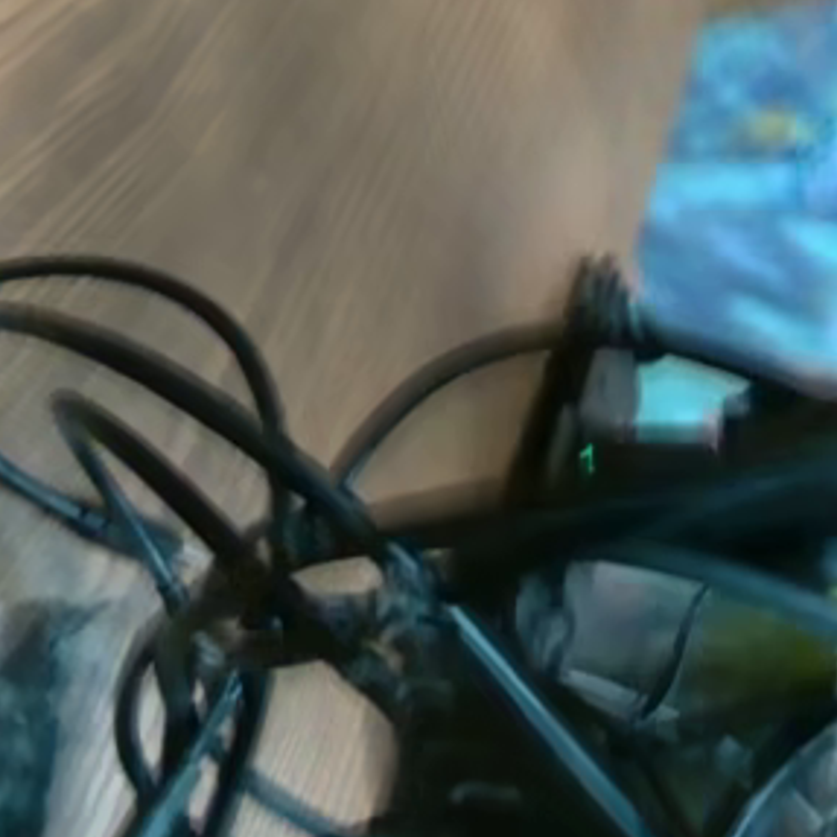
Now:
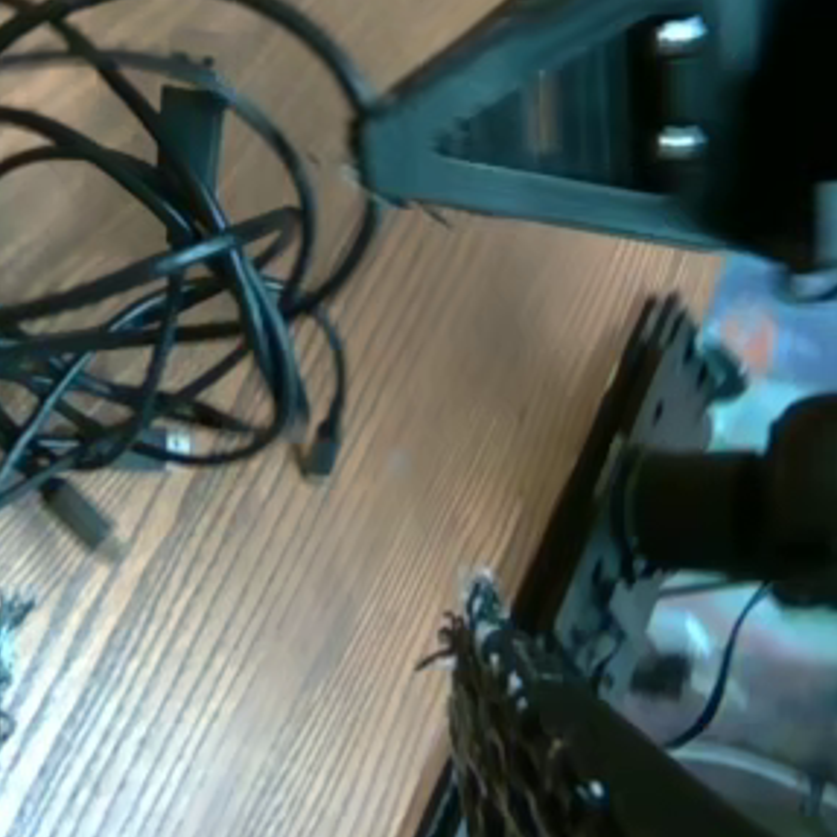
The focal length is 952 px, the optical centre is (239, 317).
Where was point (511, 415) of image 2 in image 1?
[470, 386]
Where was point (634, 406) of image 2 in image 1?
[578, 382]
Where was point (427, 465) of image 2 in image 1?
[397, 445]
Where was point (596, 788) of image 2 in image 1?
on the gripper
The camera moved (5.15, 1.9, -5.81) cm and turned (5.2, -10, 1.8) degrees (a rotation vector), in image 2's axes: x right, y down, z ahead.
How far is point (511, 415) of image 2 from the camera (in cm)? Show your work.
In image 1: (470, 386)
Lens distortion: small
Corrected for the turn = (470, 386) rotated by (-5.2, 10, -1.8) degrees = (663, 470)
Disparity in x = 663 − 511 = 152 px
Pixels from centre = 663 − 239 = 424 px
Depth = (focal length × move right − pixels from centre × move ahead) ÷ disparity = (952 × 5.15 − 424 × (-5.81)) ÷ 152 = (4902.8 − (-2463.44)) ÷ 152 = 7366.24 ÷ 152 = 48.5 cm
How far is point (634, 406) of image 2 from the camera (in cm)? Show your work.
In image 1: (578, 382)
Lens distortion: small
Corrected for the turn = (578, 382) rotated by (-5.2, 10, -1.8) degrees = (788, 464)
Disparity in x = 788 − 634 = 154 px
Pixels from centre = 788 − 239 = 549 px
Depth = (focal length × move right − pixels from centre × move ahead) ÷ disparity = (952 × 5.15 − 549 × (-5.81)) ÷ 154 = (4902.8 − (-3189.69)) ÷ 154 = 8092.49 ÷ 154 = 52.5 cm
